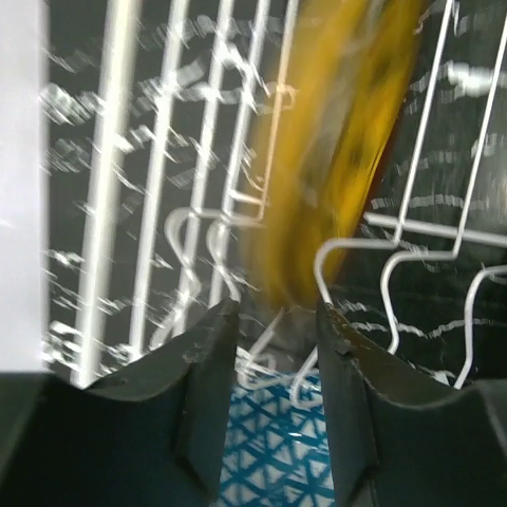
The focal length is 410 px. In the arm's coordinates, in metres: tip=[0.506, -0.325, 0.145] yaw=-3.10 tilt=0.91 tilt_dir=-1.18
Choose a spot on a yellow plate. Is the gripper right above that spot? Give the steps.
Yellow plate: pixel (331, 153)
Where the gripper would land: (357, 283)
Error right in the picture ≈ -0.017 m
Error up in the picture ≈ 0.083 m
Picture right, in the arm's axes = (cos(yaw), sin(yaw)) = (cos(-3.10), sin(-3.10)) = (-0.999, -0.042)
Picture up, in the arm's axes = (-sin(yaw), cos(yaw)) = (0.042, -0.999)
Move = error right * picture right + error up * picture up = -0.017 * (-0.999, -0.042) + 0.083 * (0.042, -0.999) = (0.020, -0.082) m
New position = tip + move = (0.506, -0.325) + (0.020, -0.082) = (0.526, -0.407) m
Length of the move = sqrt(0.020^2 + (-0.082)^2) = 0.084 m
Lined up (within 0.02 m)? 0.084 >= 0.02, so no
